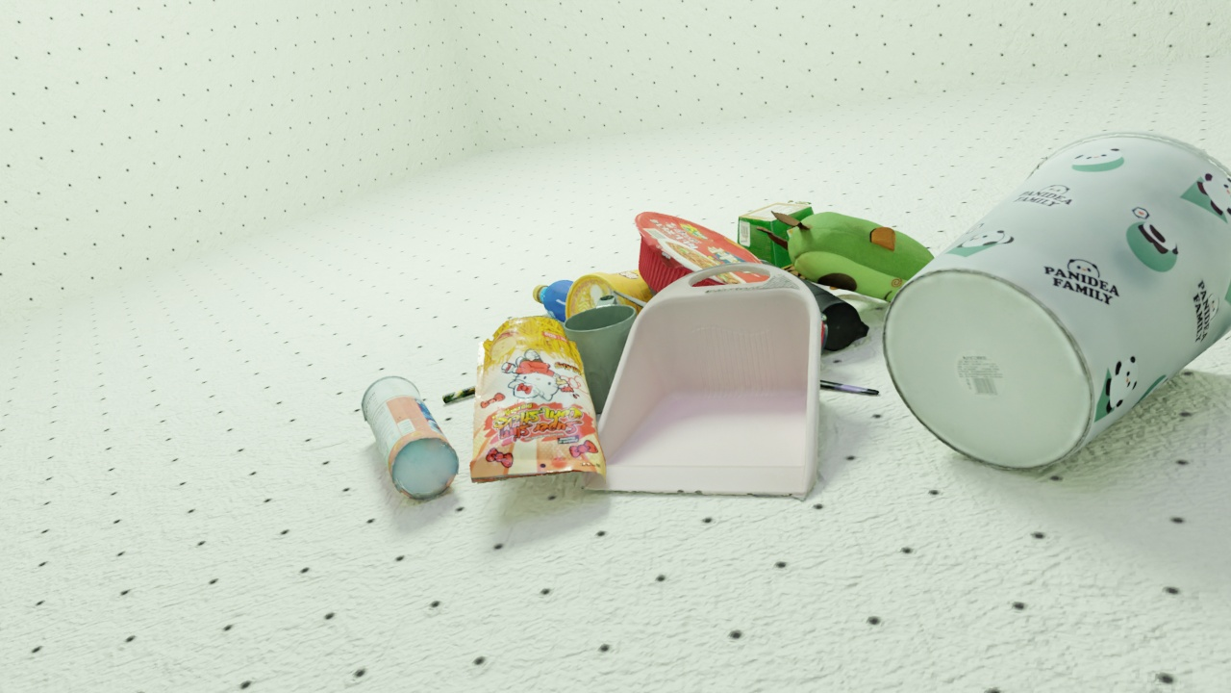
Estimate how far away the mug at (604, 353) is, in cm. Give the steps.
Edge pixels: (633, 308), (596, 413)
True span parallel to the image plane ≈ 13.0 cm
Apparent span = √((633 − 596)² + (413 − 308)²) = 111 px
Focal length ≈ 880 px
Depth = focal length × true span / apparent span = 880 × 13.0 / 111 = 103.1 cm
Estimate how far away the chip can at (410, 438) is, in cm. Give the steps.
Edge pixels: (380, 379), (438, 495)
True span parallel to the image plane ≈ 14.3 cm
Apparent span = √((438 − 380)² + (495 − 379)²) = 130 px
Depth = focal length × true span / apparent span = 880 × 14.3 / 130 = 96.8 cm
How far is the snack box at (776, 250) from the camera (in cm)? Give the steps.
Edge pixels: (742, 214), (811, 214)
True span parallel to the image plane ≈ 10.3 cm
Apparent span = 811 − 742 = 69 px
Depth = focal length × true span / apparent span = 880 × 10.3 / 69 = 131.4 cm
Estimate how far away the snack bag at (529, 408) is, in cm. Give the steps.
Edge pixels: (537, 315), (537, 475)
True span parallel to the image plane ≈ 16.0 cm
Apparent span = 475 − 315 = 160 px
Depth = focal length × true span / apparent span = 880 × 16.0 / 160 = 88.0 cm
